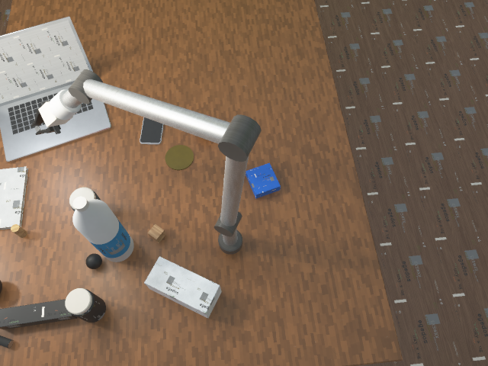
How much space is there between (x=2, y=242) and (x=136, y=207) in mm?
389

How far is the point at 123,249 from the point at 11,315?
0.321 metres

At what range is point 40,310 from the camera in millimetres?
1110

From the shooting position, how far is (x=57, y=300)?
112.1 cm

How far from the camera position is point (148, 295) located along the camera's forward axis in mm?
1162

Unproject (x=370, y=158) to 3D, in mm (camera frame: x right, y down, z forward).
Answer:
(690, -131, 2353)

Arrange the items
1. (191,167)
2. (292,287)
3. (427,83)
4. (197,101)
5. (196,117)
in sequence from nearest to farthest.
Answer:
1. (196,117)
2. (292,287)
3. (191,167)
4. (197,101)
5. (427,83)

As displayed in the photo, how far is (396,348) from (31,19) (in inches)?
65.76

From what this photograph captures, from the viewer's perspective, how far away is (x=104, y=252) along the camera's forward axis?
1121 millimetres

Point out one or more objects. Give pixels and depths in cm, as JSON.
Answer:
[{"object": "laptop", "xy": [39, 79], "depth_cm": 143.1}, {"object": "box", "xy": [262, 181], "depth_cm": 128.2}]

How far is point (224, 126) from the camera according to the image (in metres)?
0.699

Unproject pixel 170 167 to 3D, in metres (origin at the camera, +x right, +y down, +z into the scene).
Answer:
(-0.228, -0.048, 1.333)

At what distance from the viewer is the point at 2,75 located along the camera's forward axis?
138.7 cm

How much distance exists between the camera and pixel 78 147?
54.08 inches

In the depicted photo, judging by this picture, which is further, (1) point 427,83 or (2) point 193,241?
(1) point 427,83

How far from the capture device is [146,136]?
1.380m

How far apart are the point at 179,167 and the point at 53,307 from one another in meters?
0.521

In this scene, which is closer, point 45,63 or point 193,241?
point 193,241
